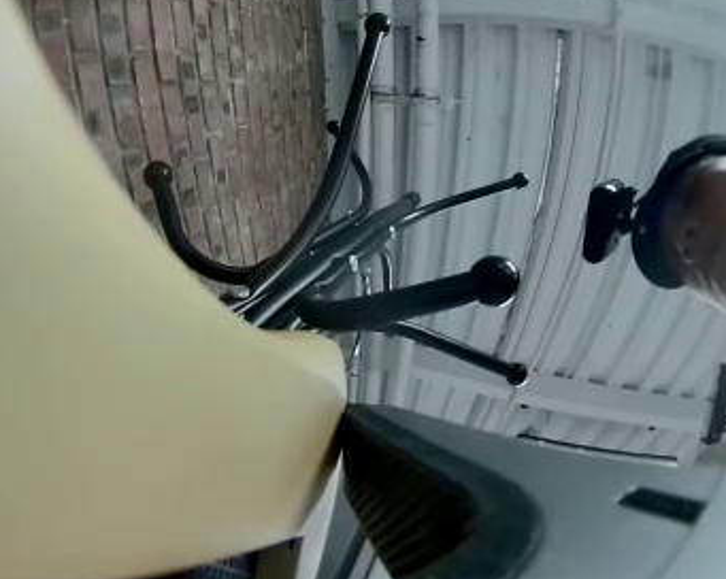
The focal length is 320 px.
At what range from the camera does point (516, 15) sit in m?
0.954

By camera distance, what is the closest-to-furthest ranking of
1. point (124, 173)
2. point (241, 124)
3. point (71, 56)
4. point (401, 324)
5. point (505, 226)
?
point (401, 324), point (71, 56), point (124, 173), point (241, 124), point (505, 226)

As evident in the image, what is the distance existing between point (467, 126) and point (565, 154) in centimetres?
47.4

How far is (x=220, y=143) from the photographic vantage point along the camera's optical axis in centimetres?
69.8

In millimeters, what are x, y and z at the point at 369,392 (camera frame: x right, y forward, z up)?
(49, 2030, -653)

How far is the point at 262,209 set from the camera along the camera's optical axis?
0.941 metres

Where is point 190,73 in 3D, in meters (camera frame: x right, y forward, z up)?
(-0.368, 0.543, 0.474)

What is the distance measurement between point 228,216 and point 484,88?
4.163 feet

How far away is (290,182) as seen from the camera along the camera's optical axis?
1065mm

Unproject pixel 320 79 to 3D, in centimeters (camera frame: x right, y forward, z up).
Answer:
(-14.5, 108.9, 81.8)

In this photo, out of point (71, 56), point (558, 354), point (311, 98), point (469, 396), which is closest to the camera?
point (71, 56)

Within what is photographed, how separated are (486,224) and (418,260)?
1.639 feet

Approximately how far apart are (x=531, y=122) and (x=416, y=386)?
1864mm

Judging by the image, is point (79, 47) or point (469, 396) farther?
point (469, 396)

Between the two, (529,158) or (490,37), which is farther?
(529,158)

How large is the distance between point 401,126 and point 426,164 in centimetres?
19.6

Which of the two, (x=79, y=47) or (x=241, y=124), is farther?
(x=241, y=124)

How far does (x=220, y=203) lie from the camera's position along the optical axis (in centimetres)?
75.4

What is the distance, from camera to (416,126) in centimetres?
110.4

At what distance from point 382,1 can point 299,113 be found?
0.512 m

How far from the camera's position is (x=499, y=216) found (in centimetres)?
158.6

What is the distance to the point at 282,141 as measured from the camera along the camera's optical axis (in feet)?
3.124

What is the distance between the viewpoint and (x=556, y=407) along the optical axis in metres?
1.834
